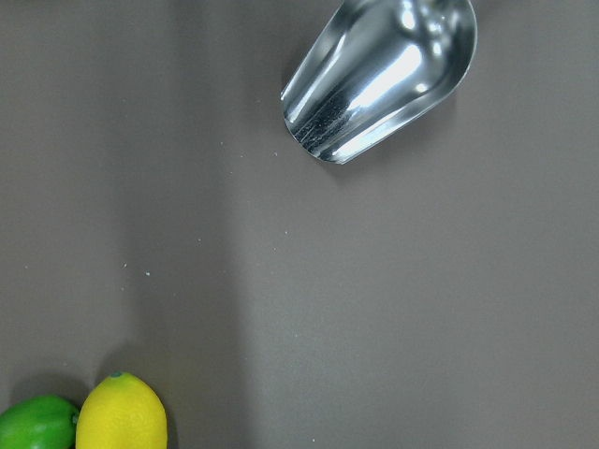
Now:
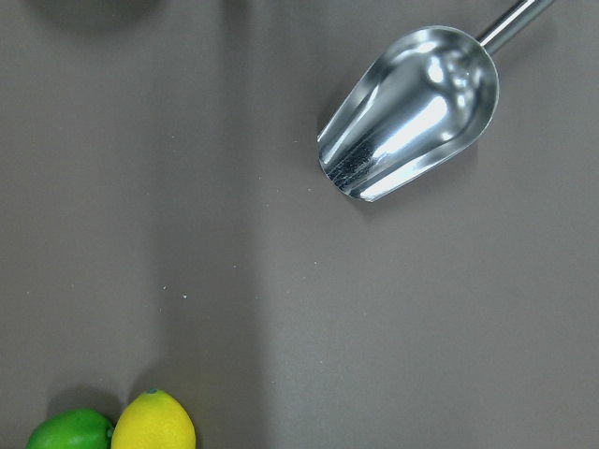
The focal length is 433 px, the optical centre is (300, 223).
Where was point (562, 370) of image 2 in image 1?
[548, 334]
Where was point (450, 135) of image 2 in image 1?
[426, 86]
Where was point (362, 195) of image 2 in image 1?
[333, 157]
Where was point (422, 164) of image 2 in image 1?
[397, 119]
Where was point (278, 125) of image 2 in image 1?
[239, 83]
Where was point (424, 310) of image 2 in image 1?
[403, 277]
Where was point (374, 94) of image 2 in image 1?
[341, 43]
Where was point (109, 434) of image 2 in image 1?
[75, 420]
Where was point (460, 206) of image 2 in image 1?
[438, 165]
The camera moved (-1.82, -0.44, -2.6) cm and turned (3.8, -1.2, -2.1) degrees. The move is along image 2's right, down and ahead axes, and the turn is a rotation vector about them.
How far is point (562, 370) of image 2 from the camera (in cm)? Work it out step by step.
Match in image 1: (548, 334)
Lens distortion: small
Corrected for the turn = (548, 334) rotated by (-3.8, 1.2, 2.1) degrees = (561, 376)
Disparity in y = 376 - 370 = 6 px, too small to triangulate
Estimated depth ≈ 37.4 cm
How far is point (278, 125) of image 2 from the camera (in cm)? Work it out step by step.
Match in image 1: (239, 83)
Lens distortion: small
Corrected for the turn = (239, 83) rotated by (-3.8, 1.2, 2.1) degrees = (254, 112)
Disparity in x = 254 - 278 = -24 px
Pixels from centre = 254 - 300 = -46 px
Depth = (focal length * move right - pixels from centre * move ahead) / disparity = (433 * (-1.82) - (-46) * (-2.6)) / (-24) = (-788.06 - 119.6) / (-24) = -907.66 / (-24) = 37.8 cm
